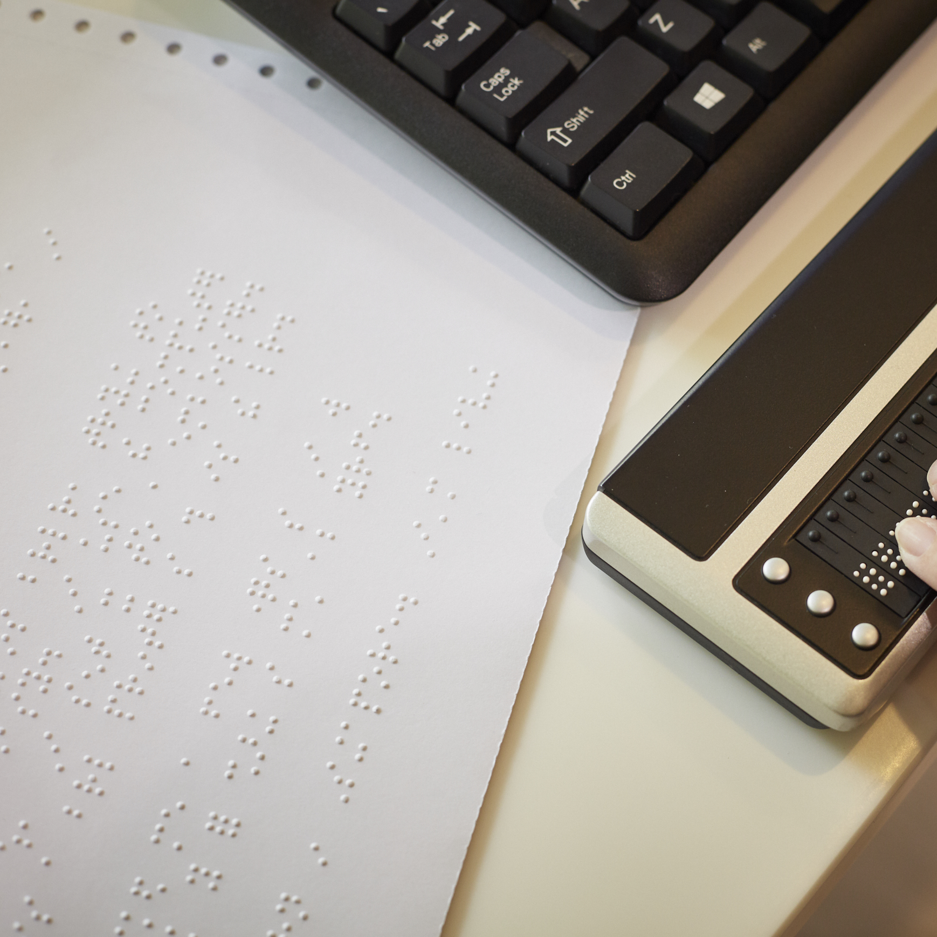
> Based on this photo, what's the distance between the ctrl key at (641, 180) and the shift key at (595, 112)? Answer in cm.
2.1
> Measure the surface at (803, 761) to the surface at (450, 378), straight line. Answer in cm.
12.2
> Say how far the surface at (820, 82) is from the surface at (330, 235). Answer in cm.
13.2
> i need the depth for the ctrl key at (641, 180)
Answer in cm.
29.6
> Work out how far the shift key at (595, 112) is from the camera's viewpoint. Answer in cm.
29.9
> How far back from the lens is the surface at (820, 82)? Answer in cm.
31.7
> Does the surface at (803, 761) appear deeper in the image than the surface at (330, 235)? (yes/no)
no
